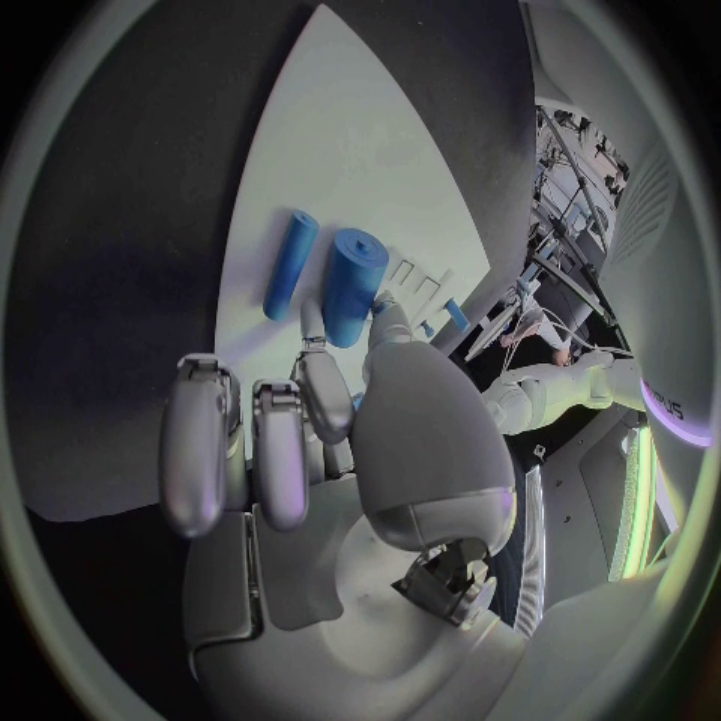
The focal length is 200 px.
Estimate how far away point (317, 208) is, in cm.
9.3
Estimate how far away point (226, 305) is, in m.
0.100
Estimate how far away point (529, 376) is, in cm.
34.2
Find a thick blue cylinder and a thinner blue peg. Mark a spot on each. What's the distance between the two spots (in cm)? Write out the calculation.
Thick blue cylinder: pixel (353, 284), depth ≈ 10.2 cm
Thinner blue peg: pixel (289, 263), depth ≈ 9.1 cm
Difference in the image plane ≈ 3.2 cm
Depth difference = 10.2 - 9.1 = 1.1 cm
Straight-line distance = √(difference in the image plane² + depth difference²) = √(3.2² + 1.1²) = 3.4 cm
